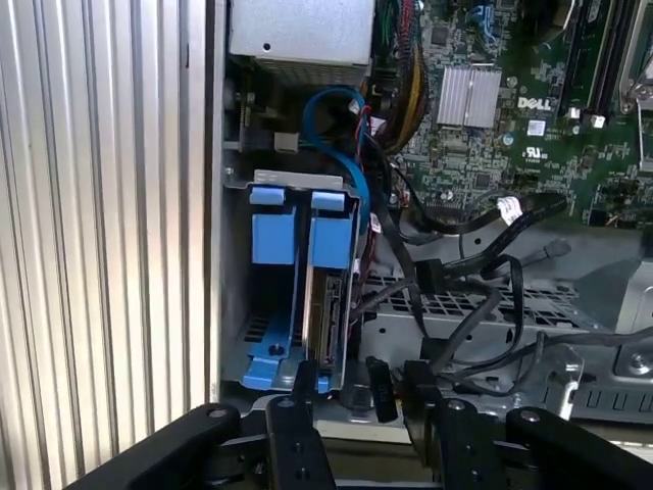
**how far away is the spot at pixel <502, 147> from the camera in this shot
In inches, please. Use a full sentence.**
Along the camera's viewing axis, the spot at pixel <502, 147> is 12.7 in out.

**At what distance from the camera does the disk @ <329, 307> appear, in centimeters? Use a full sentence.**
The disk @ <329, 307> appears at a camera distance of 22.3 cm.

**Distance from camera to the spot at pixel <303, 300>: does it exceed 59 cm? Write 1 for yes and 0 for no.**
0

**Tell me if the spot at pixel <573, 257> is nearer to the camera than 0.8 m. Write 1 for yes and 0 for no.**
1

